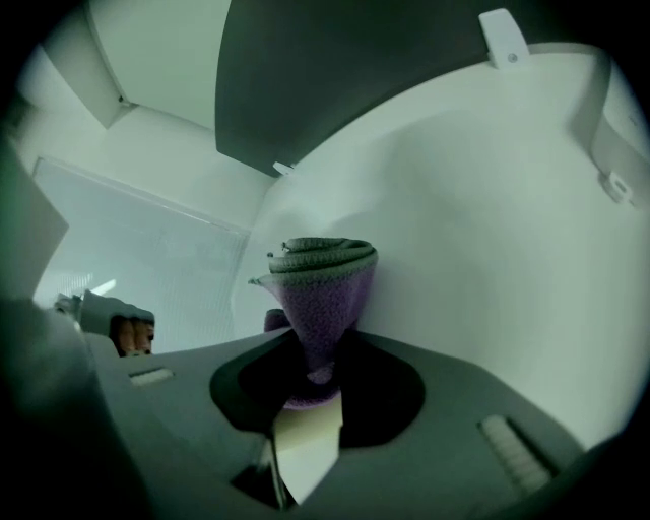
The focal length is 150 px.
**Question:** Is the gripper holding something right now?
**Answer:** Yes, the gripper is holding something.

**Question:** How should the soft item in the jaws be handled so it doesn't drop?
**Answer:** Keep a firm grip on it.

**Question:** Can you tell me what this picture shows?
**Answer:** A wide-angle view past a dark gripper shows a bunched-up purple cloth held in front of a smooth, pale surface.

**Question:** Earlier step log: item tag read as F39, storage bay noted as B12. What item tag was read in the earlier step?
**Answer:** The item tag was read as F39.

**Question:** What is the depth value of the surface at <439, 144> in m?
**Answer:** Approximately 0.098 m.

